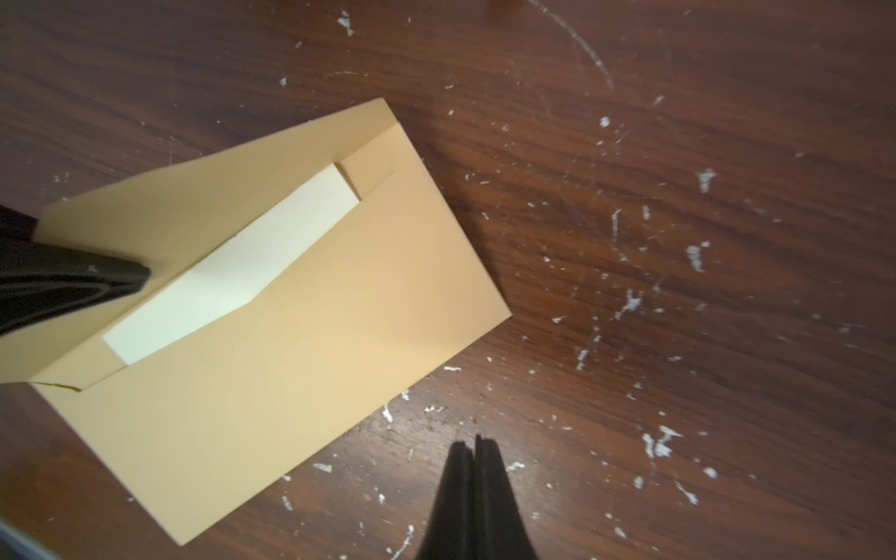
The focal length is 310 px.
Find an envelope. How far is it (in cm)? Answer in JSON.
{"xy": [200, 413], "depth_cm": 18.4}
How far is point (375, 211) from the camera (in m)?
0.177
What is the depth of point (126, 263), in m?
0.130
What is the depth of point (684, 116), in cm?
18.7
